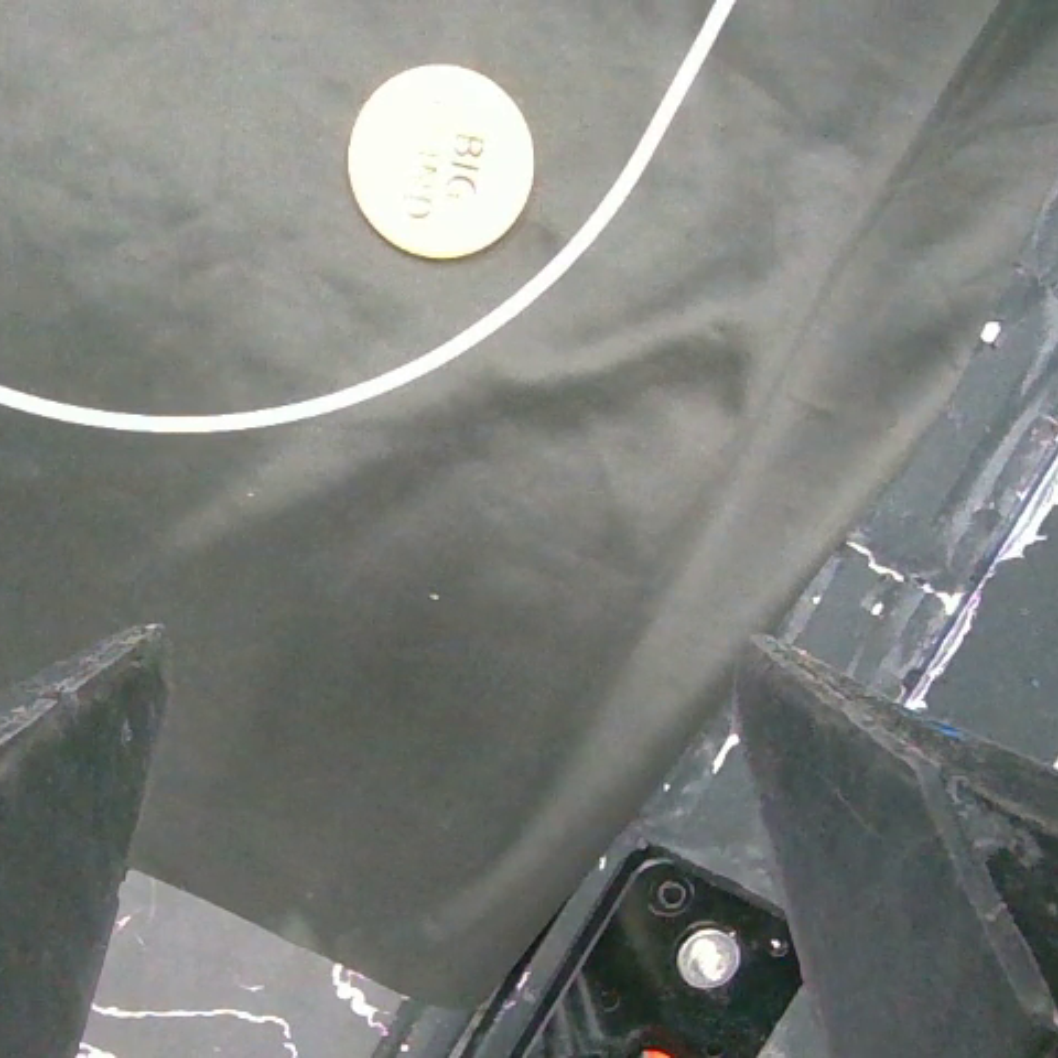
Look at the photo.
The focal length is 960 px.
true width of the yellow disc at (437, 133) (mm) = 50
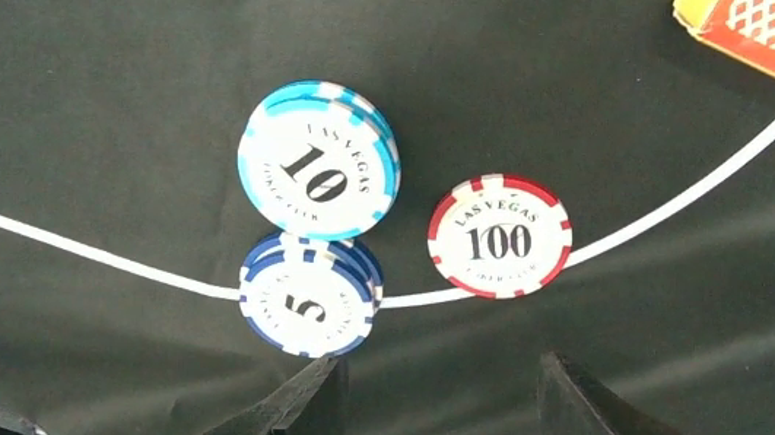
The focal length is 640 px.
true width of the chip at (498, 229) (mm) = 40
